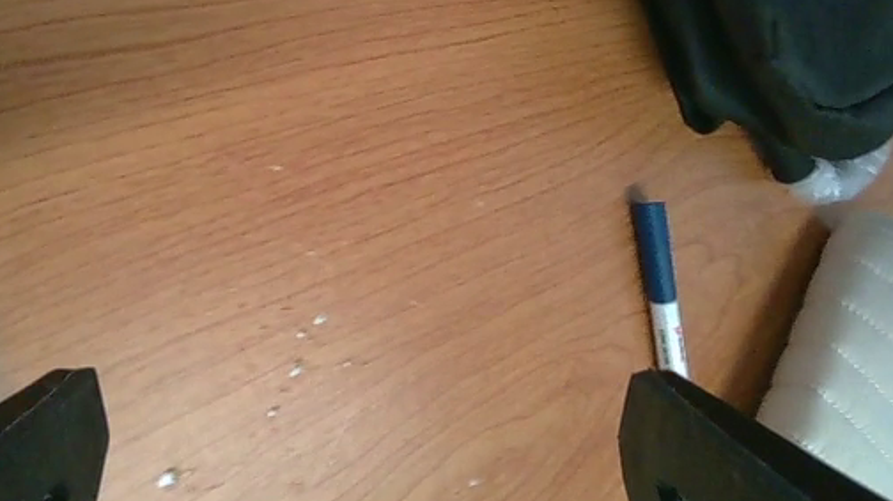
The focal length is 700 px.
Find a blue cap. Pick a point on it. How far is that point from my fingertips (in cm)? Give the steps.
Where the fingertips would meet: at (363, 412), depth ≈ 9.5 cm
Blue cap: at (651, 220), depth ≈ 26.9 cm
Ahead = object depth − fingertip depth = 26.9 − 9.5 = 17.4 cm
Right of the fingertips ≈ 11.3 cm
Down from the fingertips ≈ -1.2 cm
Straight-line distance = √(ahead² + right² + down²) = √(17.4² + 11.3² + (-1.2)²) = 20.8 cm
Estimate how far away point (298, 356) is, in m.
0.192
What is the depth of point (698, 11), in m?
0.243
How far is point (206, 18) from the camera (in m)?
0.175
